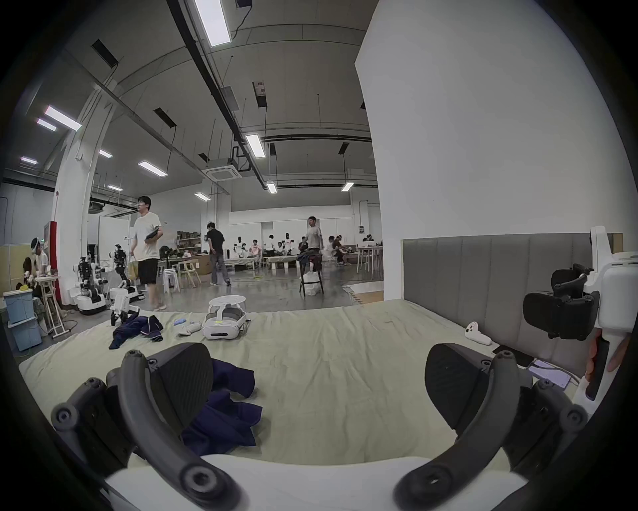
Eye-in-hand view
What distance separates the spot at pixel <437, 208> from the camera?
84.6 cm
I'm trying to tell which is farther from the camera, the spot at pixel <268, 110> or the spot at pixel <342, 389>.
The spot at pixel <268, 110>
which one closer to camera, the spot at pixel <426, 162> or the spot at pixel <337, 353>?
The spot at pixel <337, 353>
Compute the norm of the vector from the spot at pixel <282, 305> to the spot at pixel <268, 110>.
566.1 cm
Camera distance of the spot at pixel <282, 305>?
289.2 cm
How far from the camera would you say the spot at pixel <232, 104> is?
398.6 cm
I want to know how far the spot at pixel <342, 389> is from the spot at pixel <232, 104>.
652.4 cm
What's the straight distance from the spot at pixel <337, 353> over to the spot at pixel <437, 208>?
84.4 cm
